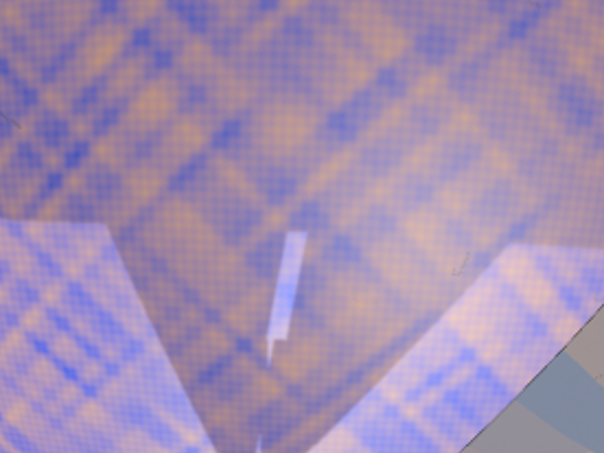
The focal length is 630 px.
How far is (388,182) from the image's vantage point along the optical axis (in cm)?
8.0

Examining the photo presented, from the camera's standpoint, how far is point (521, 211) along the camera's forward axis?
8.0 centimetres

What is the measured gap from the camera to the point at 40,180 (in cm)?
8.2

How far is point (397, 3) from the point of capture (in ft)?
0.239

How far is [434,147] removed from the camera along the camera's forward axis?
0.256ft

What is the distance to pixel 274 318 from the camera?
8.7 centimetres

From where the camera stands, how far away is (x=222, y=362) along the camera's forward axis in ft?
0.294
